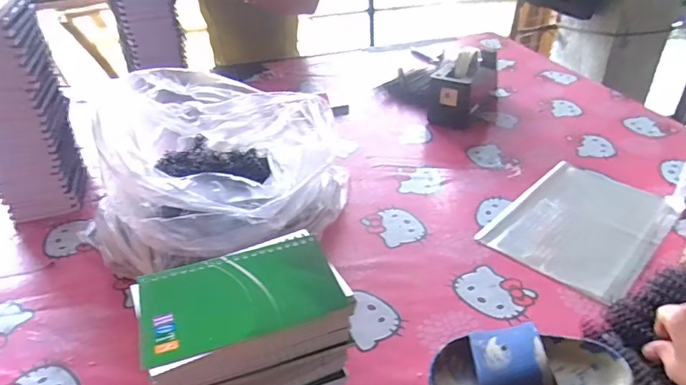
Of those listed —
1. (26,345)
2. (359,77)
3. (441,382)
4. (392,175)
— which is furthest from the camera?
(359,77)

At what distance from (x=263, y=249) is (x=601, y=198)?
0.54 m

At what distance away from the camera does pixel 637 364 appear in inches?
18.27

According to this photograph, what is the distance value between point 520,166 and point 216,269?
1.921ft

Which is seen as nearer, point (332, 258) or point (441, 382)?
point (441, 382)

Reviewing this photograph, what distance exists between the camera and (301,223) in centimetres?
58.2

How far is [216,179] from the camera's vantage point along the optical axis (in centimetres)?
50.3

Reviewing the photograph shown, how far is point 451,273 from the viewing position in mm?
583

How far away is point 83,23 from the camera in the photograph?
155.3cm

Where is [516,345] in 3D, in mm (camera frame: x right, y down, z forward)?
(152, 135, 427)

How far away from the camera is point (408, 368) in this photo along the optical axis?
0.47 m

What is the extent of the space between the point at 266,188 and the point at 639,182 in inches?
22.82

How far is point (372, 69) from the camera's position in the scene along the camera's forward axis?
1.17 metres

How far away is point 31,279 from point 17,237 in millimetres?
100

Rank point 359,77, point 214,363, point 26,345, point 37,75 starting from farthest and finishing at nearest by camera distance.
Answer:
point 359,77, point 37,75, point 26,345, point 214,363

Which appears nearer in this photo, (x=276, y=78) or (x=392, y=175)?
(x=392, y=175)

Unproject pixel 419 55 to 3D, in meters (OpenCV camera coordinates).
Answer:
(0.196, -0.352, 1.244)

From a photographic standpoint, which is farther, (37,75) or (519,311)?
(37,75)

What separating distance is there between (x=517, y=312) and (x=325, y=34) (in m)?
1.54

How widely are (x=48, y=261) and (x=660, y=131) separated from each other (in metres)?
0.99

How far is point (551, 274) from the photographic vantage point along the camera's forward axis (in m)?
0.58

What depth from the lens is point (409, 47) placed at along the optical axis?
4.163 feet

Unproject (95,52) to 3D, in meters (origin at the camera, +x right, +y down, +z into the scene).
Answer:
(-0.815, -0.462, 1.599)
